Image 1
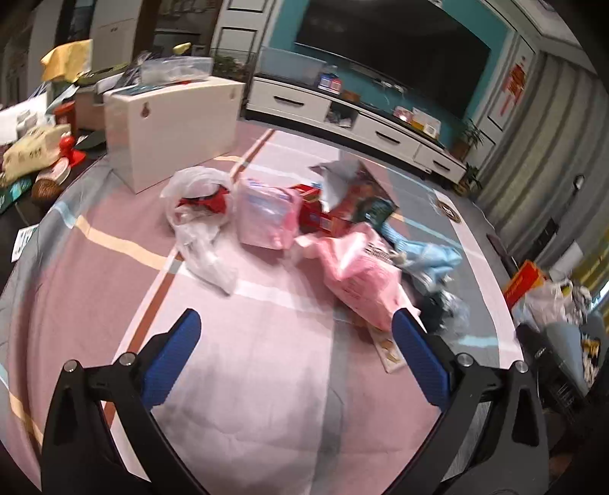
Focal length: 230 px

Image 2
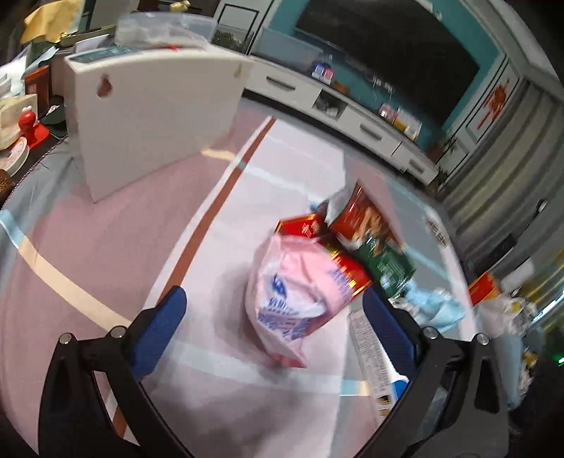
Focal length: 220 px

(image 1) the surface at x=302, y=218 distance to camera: 241 mm
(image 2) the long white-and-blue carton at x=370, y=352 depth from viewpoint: 152 mm
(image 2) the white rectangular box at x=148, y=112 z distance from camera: 133 mm
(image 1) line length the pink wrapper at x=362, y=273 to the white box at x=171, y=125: 258 mm
